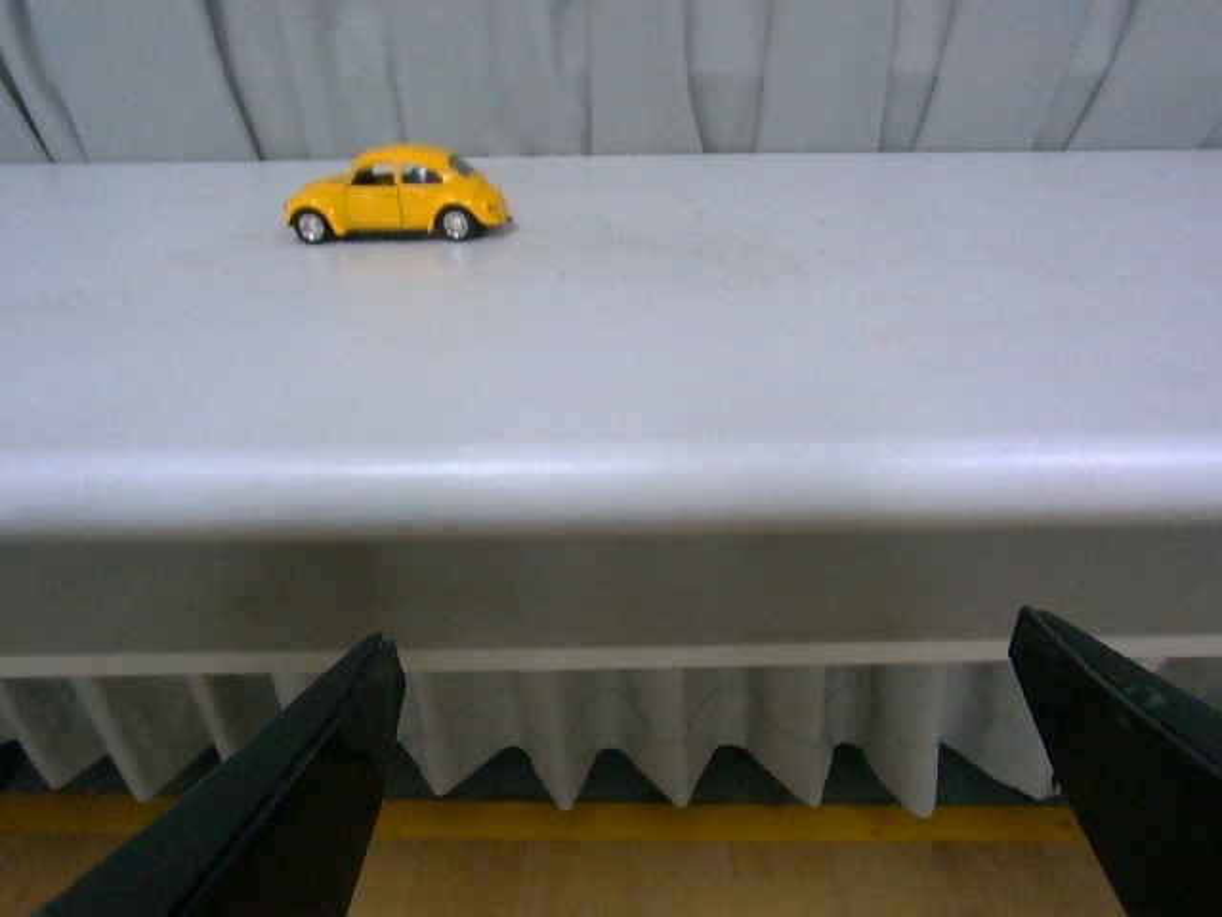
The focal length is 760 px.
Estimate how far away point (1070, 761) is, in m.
0.087
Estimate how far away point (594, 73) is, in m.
0.565
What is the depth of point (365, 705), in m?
0.087
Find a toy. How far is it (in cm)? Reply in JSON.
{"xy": [401, 190], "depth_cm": 41.0}
